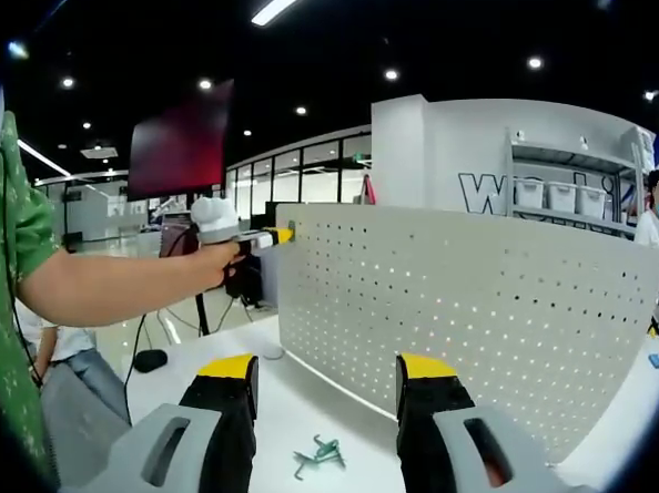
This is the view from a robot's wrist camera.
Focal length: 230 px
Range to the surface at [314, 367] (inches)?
18.9 in.

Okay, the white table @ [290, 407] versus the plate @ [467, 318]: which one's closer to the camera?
The plate.

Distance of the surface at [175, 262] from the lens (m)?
0.290 m.

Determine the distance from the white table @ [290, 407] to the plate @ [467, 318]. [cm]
35.2 cm.

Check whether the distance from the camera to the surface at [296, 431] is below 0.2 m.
No.

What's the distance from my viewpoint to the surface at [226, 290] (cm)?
277.3 cm.

